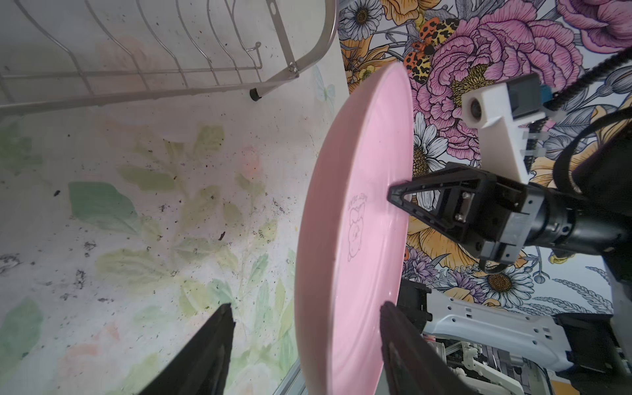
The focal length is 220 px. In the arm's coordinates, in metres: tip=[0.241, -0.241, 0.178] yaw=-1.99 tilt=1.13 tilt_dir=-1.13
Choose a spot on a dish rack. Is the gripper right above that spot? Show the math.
Dish rack: pixel (84, 85)
Spot straight below the gripper: (142, 291)
Gap right in the image ≈ -0.067 m
Gap up in the image ≈ 0.145 m
Image right, in the arm's axes = (cos(yaw), sin(yaw)) = (cos(-1.99), sin(-1.99)) = (-0.407, -0.913)
Image up, in the arm's axes = (-sin(yaw), cos(yaw)) = (0.913, -0.407)
Move = gap right × image right + gap up × image up = -0.067 × (-0.407, -0.913) + 0.145 × (0.913, -0.407) = (0.160, 0.002) m
Target = tip + move = (0.241, -0.241) + (0.160, 0.002) = (0.401, -0.239) m
Length of the move = √(0.160² + 0.002²) = 0.160 m
Lined up (within 0.02 m)? 0.160 ≥ 0.02, so no
